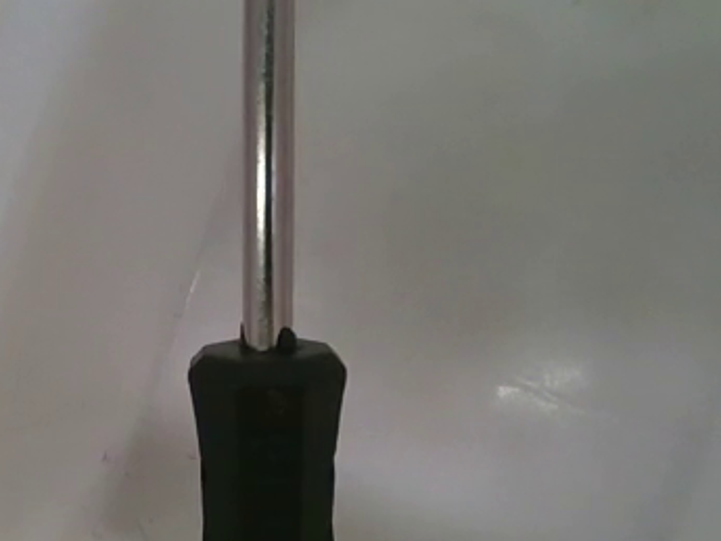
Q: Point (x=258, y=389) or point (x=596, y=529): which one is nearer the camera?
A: point (x=258, y=389)
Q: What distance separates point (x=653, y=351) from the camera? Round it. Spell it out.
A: sixteen centimetres
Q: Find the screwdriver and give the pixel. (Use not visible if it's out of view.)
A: (x=264, y=481)
